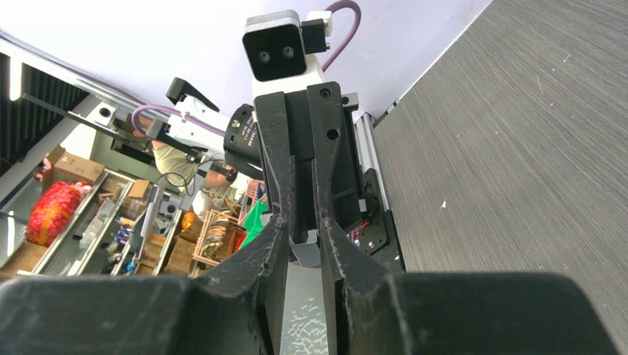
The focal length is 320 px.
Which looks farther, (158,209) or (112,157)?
(112,157)

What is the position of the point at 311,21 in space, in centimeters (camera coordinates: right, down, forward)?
(0.1, -11.3, 22.5)

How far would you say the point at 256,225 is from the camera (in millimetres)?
998

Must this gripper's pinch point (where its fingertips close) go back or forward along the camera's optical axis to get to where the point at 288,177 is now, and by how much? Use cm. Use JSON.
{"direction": "forward", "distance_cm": 3.6}

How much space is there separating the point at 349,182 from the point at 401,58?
0.63m

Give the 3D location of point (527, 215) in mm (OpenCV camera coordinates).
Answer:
(255, 40, 372)

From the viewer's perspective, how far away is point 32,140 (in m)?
3.87

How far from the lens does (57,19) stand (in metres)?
0.68

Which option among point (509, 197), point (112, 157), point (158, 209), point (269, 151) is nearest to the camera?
point (269, 151)

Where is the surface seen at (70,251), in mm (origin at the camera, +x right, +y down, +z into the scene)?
(-2637, 776, 3490)

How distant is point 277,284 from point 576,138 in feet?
1.37

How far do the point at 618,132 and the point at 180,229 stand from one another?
4122mm

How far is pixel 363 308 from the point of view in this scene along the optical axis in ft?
0.15

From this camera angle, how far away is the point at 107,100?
0.81 m

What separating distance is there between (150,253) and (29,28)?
11.278ft

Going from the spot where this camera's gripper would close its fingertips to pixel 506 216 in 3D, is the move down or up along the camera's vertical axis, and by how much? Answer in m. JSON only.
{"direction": "down", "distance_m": 0.025}

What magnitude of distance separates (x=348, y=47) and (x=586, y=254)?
23.28 inches

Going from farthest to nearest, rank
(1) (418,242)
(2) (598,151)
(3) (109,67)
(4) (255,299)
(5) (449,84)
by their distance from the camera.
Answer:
(3) (109,67), (5) (449,84), (1) (418,242), (2) (598,151), (4) (255,299)

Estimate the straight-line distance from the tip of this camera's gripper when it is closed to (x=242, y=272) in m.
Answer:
0.07

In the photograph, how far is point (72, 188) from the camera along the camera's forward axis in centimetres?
369.4

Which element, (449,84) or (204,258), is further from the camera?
(204,258)

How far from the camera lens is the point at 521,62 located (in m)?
0.47

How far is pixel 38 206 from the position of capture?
136.64 inches

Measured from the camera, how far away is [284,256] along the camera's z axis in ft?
0.38

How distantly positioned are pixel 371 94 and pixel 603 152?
0.54m

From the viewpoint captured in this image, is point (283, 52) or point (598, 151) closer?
point (283, 52)

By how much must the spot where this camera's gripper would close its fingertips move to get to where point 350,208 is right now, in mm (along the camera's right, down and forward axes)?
(30, 0, 63)
